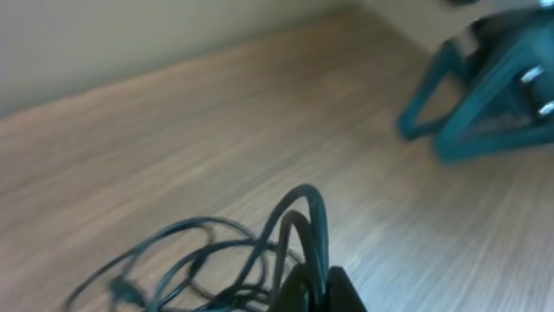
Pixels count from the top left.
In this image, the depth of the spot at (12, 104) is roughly 0.47 meters.
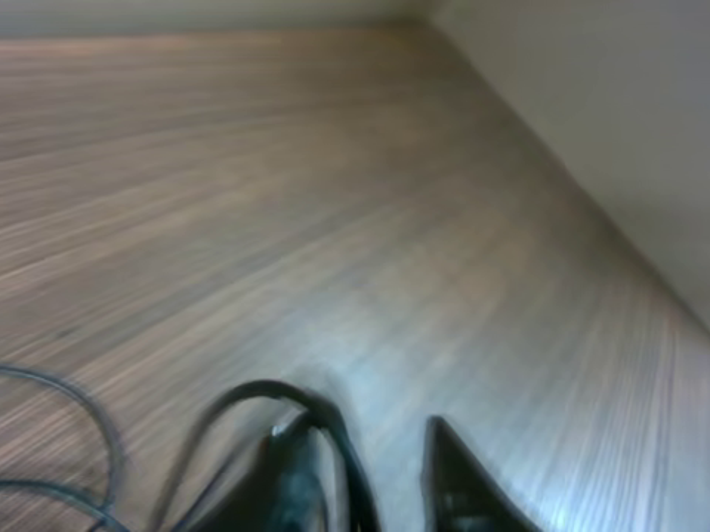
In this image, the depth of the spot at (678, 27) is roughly 0.65 meters.
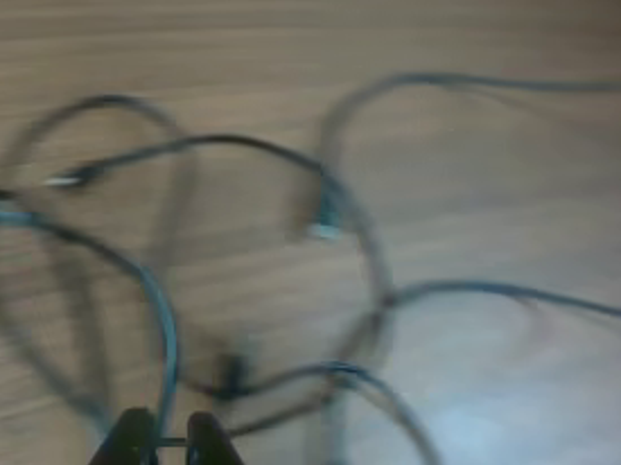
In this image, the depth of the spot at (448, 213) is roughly 0.45 meters.
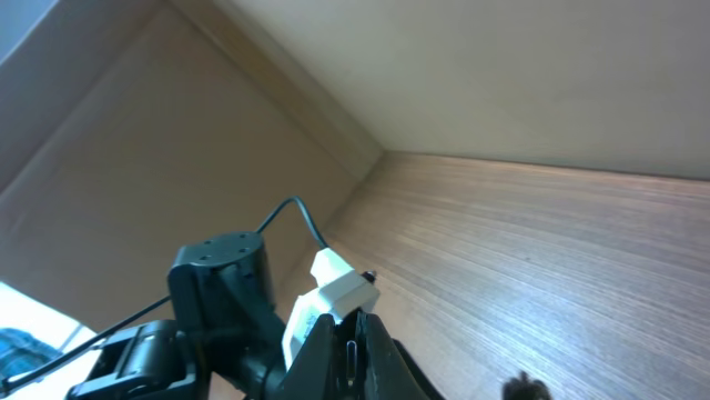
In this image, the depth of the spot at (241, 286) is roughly 0.25 meters.
